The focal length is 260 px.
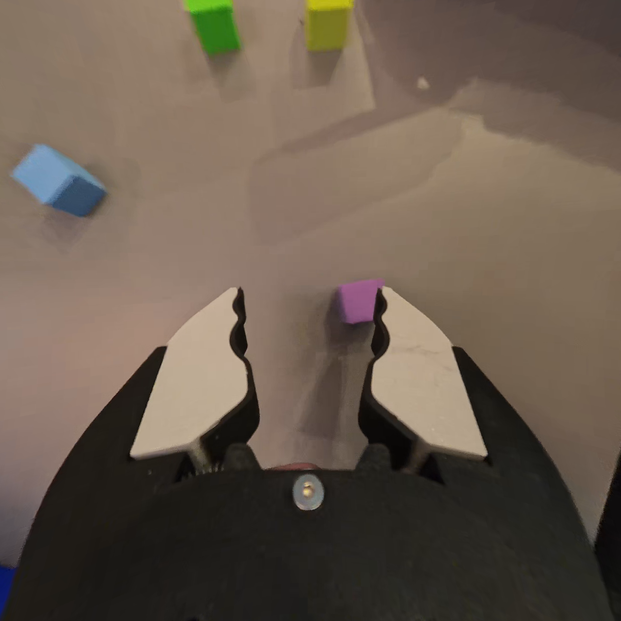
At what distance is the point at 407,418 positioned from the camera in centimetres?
6.6

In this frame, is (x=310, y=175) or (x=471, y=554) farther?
(x=310, y=175)

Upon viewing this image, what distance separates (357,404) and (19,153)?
0.283m

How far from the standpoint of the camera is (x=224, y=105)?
0.579ft

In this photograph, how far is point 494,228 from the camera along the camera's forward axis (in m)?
0.187

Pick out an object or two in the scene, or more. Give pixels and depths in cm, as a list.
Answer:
- grey table (336, 201): 18.2 cm
- light blue cube (59, 179): 14.9 cm
- purple foam cube (358, 300): 15.9 cm
- green cube (215, 25): 15.9 cm
- yellow-green cube (327, 25): 16.2 cm

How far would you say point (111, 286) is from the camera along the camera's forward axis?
0.177m

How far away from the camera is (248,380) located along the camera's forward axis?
0.076 m

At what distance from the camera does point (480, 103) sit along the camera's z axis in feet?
0.601

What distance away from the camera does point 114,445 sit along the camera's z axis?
6.0 cm

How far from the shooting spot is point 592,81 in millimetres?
186

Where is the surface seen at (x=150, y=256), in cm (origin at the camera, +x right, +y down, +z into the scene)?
(-10.9, -3.7, 17.8)

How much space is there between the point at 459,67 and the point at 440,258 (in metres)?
0.133

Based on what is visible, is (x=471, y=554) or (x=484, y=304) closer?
(x=471, y=554)

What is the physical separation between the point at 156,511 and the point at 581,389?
27.1 centimetres

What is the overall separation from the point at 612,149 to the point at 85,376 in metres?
0.405

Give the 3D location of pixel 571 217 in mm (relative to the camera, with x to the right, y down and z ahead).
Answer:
(189, -67, 188)
